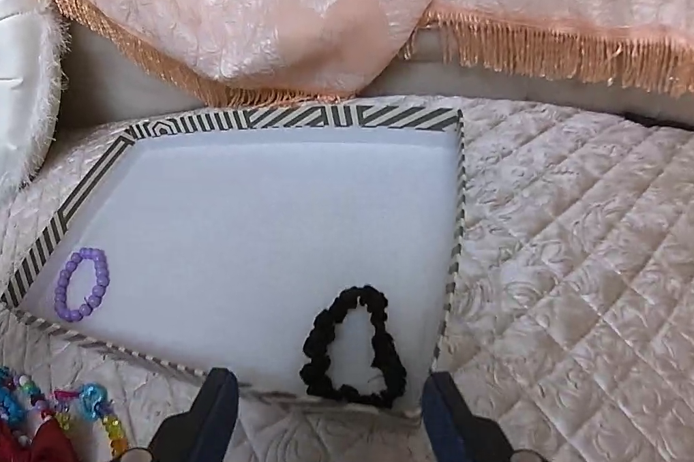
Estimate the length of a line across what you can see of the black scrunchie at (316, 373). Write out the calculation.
Actual size ≈ 4.7 cm
Edge pixels: (308, 336), (395, 350)
Size in pixels = √((395 − 308)² + (350 − 336)²) = 88 px
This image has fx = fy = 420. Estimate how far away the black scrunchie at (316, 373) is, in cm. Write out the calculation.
Distance from the camera = focal length × actual size / size in pixels = 420 × 4.7 / 88 = 22.4 cm
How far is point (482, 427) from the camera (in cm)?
8.7
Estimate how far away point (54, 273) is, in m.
0.319
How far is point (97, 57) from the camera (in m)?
0.470
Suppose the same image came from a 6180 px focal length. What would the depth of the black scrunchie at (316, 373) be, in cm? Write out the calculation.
Distance from the camera = focal length × actual size / size in pixels = 6180 × 4.7 / 88 = 330.1 cm
